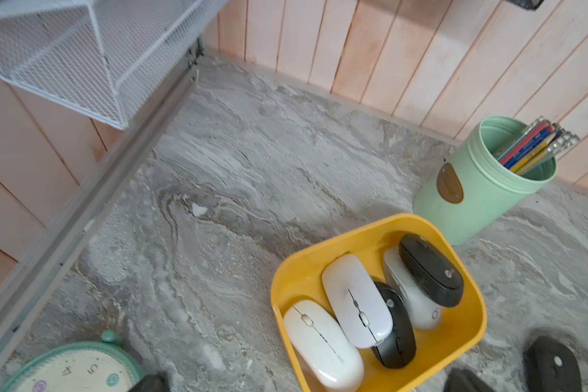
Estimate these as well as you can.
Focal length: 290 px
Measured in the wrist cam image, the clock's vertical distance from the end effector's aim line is 6.1in down.
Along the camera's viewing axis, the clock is 10.3in out.
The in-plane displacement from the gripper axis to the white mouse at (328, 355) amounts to 0.9in right and 7.0in down.
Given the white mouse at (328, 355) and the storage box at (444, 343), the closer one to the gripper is the white mouse.
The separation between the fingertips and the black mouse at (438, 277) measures 11.1in.
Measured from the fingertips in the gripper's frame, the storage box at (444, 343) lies 6.3in right, 7.5in down and 7.0in forward.
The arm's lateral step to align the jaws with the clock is 8.3in left.
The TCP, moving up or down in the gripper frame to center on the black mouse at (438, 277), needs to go 4.8in down.
